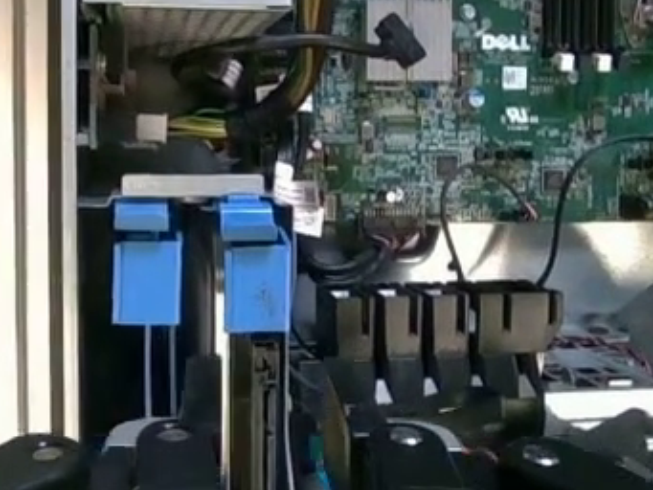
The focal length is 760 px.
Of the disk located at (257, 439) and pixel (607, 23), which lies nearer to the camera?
The disk located at (257, 439) sits closer.

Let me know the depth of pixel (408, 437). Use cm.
Looks like 11.6 centimetres.

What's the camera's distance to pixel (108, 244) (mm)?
Around 236 millimetres.

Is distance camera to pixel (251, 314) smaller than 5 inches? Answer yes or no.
No

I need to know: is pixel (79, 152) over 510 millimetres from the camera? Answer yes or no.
No

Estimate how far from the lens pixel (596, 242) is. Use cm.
It's about 43.8 centimetres away.

